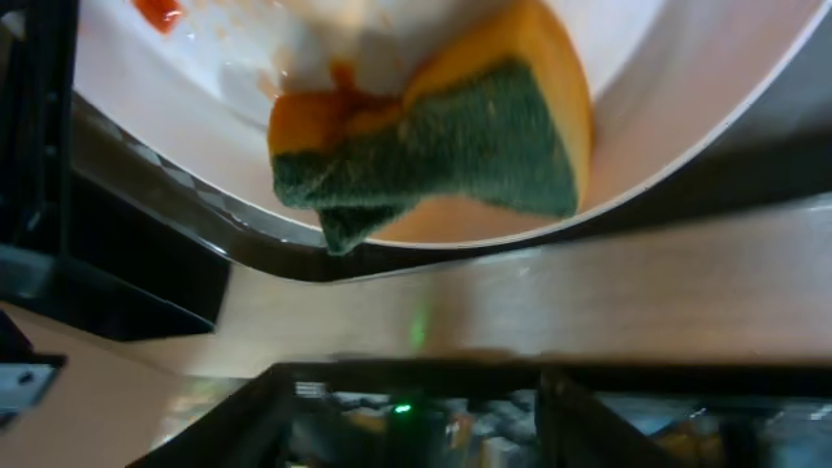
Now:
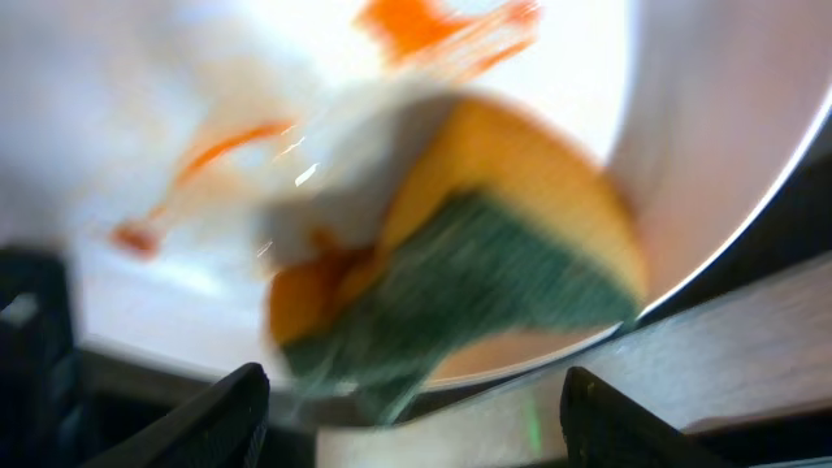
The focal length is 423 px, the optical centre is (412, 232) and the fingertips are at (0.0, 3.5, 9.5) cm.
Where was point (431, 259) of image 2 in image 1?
[459, 109]
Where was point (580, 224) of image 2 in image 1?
[571, 125]
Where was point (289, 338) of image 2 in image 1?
[287, 152]
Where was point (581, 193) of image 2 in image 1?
[577, 108]
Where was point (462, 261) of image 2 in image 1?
[484, 117]
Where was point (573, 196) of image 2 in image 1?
[573, 105]
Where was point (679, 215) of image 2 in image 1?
[626, 155]
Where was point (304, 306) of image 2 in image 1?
[312, 128]
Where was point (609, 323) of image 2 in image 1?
[549, 216]
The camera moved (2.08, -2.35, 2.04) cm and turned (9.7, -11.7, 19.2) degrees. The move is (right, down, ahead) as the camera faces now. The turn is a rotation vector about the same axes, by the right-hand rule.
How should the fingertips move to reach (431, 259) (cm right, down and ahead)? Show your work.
Same point in image 1: (459, 109)
Lens distortion: small
Without the rotation = (459, 109) rotated by (-9.7, 11.7, -19.2) degrees = (513, 157)
Disparity in y = 157 − 259 = -102 px
Pixels from centre = 157 − 232 = -75 px
Depth = (focal length × move down − pixels from centre × move ahead) ÷ disparity = (423 × (-2.35) − (-75) × 2.04) ÷ (-102) = (-994.05 − (-153)) ÷ (-102) = -841.05 ÷ (-102) = 8.2 cm
Right of the camera = (x − centre x) × depth ÷ focal length = (431 − 412) × 8.2 ÷ 423 = 0.4 cm
Down from the camera = (y − centre y) × depth ÷ focal length = (259 − 232) × 8.2 ÷ 423 = 0.5 cm
Offset = (right, down, depth) − fingertips = (0.4, 0.5, 8.2) − (0.0, 3.5, 9.5) = (0.4, -3.0, -1.3) cm
Is that point where the fingertips would close? no
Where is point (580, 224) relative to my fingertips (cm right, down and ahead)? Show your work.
Same point in image 1: (571, 125)
Lens distortion: small
Without the rotation = (571, 125) rotated by (-9.7, 11.7, -19.2) degrees = (632, 128)
Disparity in y = 128 − 224 = -96 px
Pixels from centre = 128 − 232 = -104 px
Depth = (focal length × move down − pixels from centre × move ahead) ÷ disparity = (423 × (-2.35) − (-104) × 2.04) ÷ (-96) = (-994.05 − (-212.16)) ÷ (-96) = -781.89 ÷ (-96) = 8.1 cm
Right of the camera = (x − centre x) × depth ÷ focal length = (580 − 412) × 8.1 ÷ 423 = 3.2 cm
Down from the camera = (y − centre y) × depth ÷ focal length = (224 − 232) × 8.1 ÷ 423 = -0.2 cm
Offset = (right, down, depth) − fingertips = (3.2, -0.2, 8.1) − (0.0, 3.5, 9.5) = (3.2, -3.7, -1.4) cm
Is that point where the fingertips would close? no
